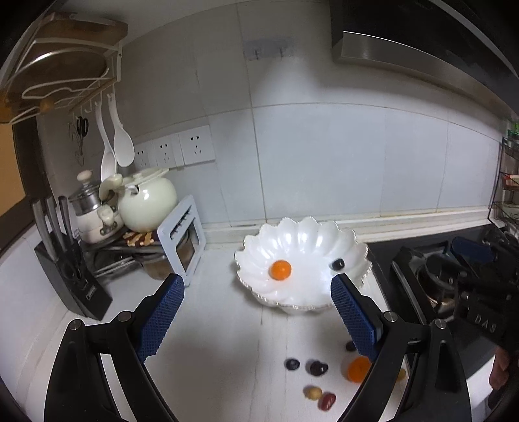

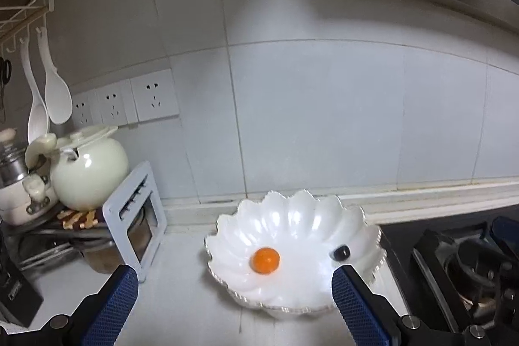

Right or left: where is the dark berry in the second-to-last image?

right

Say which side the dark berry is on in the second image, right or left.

right

